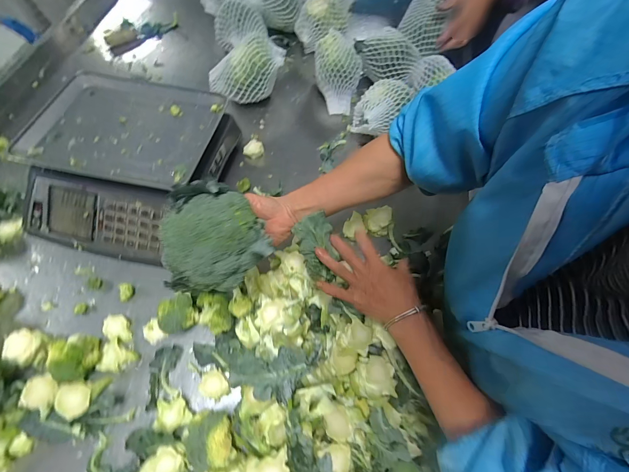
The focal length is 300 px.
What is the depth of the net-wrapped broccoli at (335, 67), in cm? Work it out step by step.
Edge pixels: (336, 30), (336, 114)
Physical size ≈ 20.4 cm
Apparent size = 114 - 30 = 84 px
Distance = focal length * physical size / apparent size = 300 * 20.4 / 84 = 72.9 cm
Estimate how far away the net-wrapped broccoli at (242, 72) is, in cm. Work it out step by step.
Edge pixels: (259, 34), (231, 101)
Physical size ≈ 16.9 cm
Apparent size = sqrt((259 - 231)^2 + (101 - 34)^2) = 73 px
Distance = focal length * physical size / apparent size = 300 * 16.9 / 73 = 69.5 cm
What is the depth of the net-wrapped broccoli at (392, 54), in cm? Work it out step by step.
Edge pixels: (364, 72), (416, 48)
Physical size ≈ 13.9 cm
Apparent size = sqrt((416 - 364)^2 + (72 - 48)^2) = 57 px
Distance = focal length * physical size / apparent size = 300 * 13.9 / 57 = 73.2 cm
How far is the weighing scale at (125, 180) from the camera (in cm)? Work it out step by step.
Edge pixels: (20, 132), (219, 177)
Physical size ≈ 39.1 cm
Apparent size = sqrt((219 - 20)^2 + (177 - 132)^2) = 204 px
Distance = focal length * physical size / apparent size = 300 * 39.1 / 204 = 57.5 cm
